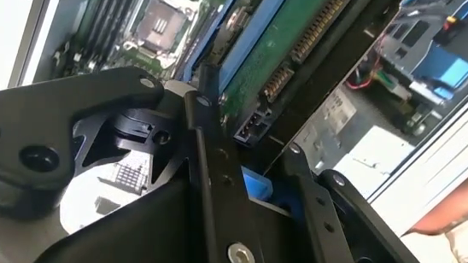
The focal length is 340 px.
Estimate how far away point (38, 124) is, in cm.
7.3
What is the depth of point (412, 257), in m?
0.09
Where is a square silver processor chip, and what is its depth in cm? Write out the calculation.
Position in the image: (159, 27)
Endpoints: (148, 48), (169, 6)
Span in pixels = √((169 − 148)² + (48 − 6)²) = 47 px
Real span ≈ 6.5 cm
Distance from the camera = focal length × real span ÷ span in pixels = 340 × 6.5 ÷ 47 = 47.0 cm
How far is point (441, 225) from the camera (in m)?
0.88
